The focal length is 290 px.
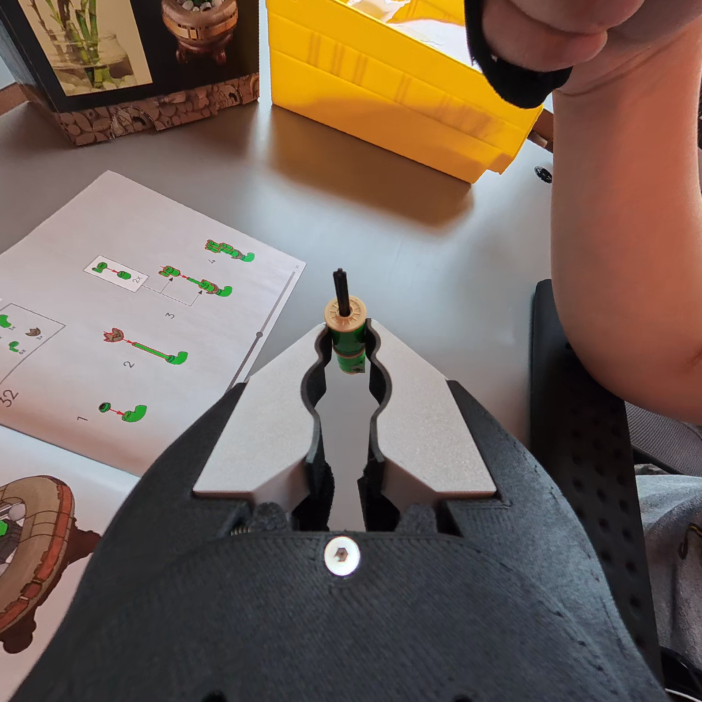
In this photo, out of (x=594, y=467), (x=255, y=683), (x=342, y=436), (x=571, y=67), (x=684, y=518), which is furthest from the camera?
(x=684, y=518)

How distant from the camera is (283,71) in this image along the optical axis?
300mm

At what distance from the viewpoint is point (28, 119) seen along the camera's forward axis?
0.238m

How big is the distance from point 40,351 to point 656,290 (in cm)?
39.9

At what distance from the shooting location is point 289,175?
11.76 inches

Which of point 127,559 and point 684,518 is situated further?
point 684,518

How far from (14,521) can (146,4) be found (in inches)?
13.23

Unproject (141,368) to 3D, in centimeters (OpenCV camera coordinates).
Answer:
(-13.5, 1.1, 19.0)

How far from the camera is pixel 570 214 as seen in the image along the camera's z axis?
0.202 meters

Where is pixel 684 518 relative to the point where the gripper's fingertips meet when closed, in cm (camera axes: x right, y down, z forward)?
(30.8, 16.8, 11.8)

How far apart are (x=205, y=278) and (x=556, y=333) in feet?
1.083

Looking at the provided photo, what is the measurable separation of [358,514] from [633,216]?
25.7cm

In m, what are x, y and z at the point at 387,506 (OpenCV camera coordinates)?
(0.025, 0.106, 0.201)

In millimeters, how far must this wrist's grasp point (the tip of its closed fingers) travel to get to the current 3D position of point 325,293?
112

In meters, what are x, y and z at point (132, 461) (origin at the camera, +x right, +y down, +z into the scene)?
(-0.126, 0.064, 0.169)

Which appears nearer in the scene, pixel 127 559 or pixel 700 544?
pixel 127 559

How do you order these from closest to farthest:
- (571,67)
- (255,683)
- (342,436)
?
(255,683)
(571,67)
(342,436)

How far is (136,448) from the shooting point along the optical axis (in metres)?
0.172

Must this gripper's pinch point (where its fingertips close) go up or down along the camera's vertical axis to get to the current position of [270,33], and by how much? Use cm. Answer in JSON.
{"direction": "up", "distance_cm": 28.1}

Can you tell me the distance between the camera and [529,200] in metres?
0.415

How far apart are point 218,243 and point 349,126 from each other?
0.224m

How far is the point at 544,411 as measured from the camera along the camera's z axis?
0.259m

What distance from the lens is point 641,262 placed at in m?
0.197

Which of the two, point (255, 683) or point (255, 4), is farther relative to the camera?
point (255, 4)

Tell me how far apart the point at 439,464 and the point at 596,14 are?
0.152 metres

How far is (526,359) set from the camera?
29.6cm

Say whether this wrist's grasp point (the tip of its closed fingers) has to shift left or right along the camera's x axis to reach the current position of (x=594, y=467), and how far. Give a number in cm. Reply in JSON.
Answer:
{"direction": "right", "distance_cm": 20.0}
